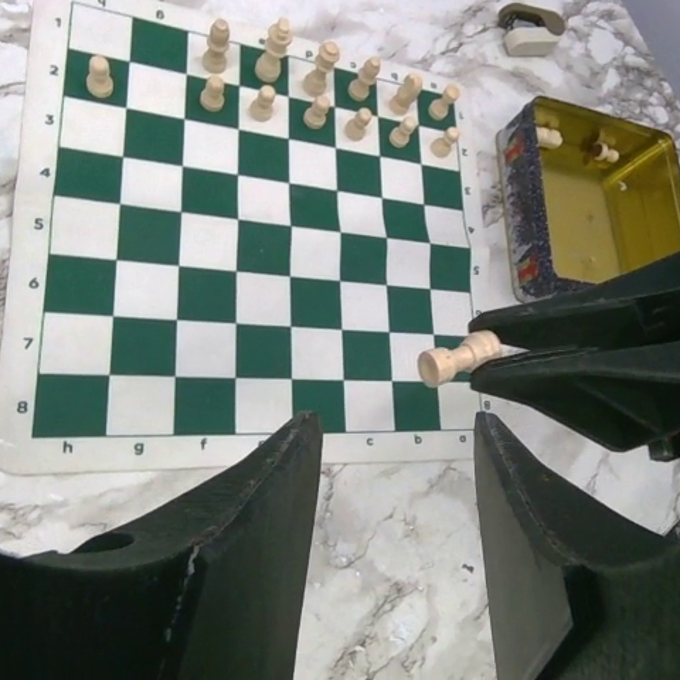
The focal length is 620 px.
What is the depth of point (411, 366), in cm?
46.1
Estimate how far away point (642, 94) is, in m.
0.68
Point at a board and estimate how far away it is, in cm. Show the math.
Location: (251, 255)
Edge pixels: (13, 233), (487, 256)
Apparent span = √((487 - 13)² + (256 - 233)²) = 475 px
Physical span ≈ 33.4 cm
Distance from the camera = focal length · physical span / apparent span = 620 · 33.4 / 475 = 43.6 cm
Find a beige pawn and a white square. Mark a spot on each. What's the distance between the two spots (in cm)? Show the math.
Beige pawn: pixel (439, 361), depth ≈ 22.4 cm
White square: pixel (77, 333), depth ≈ 36.5 cm
Gap across the image ≈ 21.5 cm
Depth gap = 36.5 - 22.4 = 14.1 cm
Total distance = √(gap across the image² + depth gap²) = √(21.5² + 14.1²) = 25.7 cm
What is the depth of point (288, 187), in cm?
45.1
